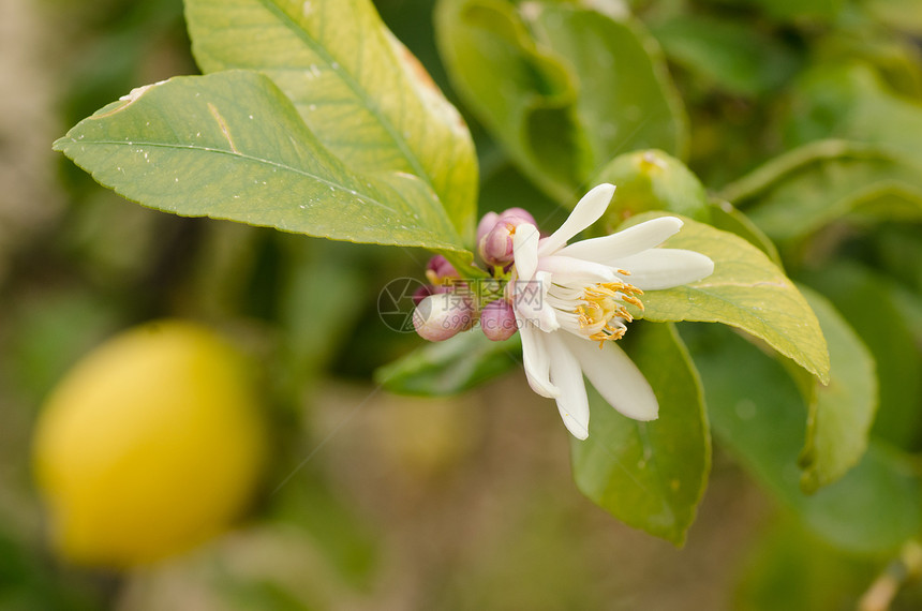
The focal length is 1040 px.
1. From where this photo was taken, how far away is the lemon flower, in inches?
7.0
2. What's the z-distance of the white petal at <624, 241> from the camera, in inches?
6.9
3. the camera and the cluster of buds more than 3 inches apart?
yes
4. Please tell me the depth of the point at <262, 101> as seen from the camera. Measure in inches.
7.0
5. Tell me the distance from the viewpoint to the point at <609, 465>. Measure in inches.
7.7
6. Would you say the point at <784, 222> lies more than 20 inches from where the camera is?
no
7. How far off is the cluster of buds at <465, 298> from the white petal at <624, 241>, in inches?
1.2
